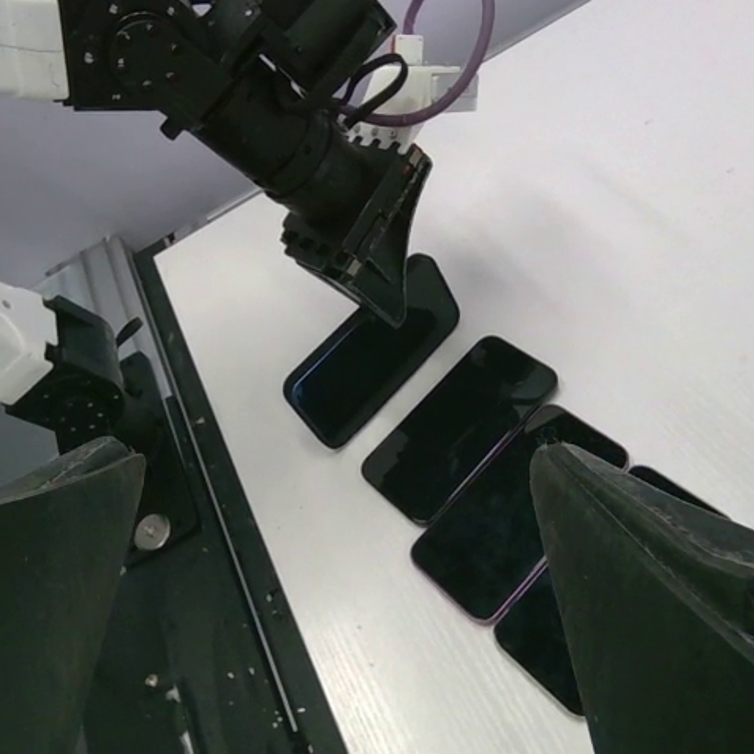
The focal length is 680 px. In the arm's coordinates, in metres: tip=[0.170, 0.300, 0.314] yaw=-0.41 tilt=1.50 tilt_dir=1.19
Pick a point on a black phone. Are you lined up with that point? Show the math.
Black phone: pixel (478, 549)
Going straight down, the gripper lands at: (512, 703)
Error right in the image ≈ -0.010 m
Error up in the image ≈ 0.090 m
Image right, in the arm's axes = (cos(yaw), sin(yaw)) = (cos(-0.41), sin(-0.41)) = (0.917, -0.399)
Image up, in the arm's axes = (-sin(yaw), cos(yaw)) = (0.399, 0.917)
Move = error right × image right + error up × image up = -0.010 × (0.917, -0.399) + 0.090 × (0.399, 0.917) = (0.027, 0.087) m
Goal = tip + move = (0.170, 0.300) + (0.027, 0.087) = (0.197, 0.387) m
Distance to move = √(0.027² + 0.087²) = 0.091 m
Lined up (within 0.02 m)? 0.091 ≥ 0.02, so no
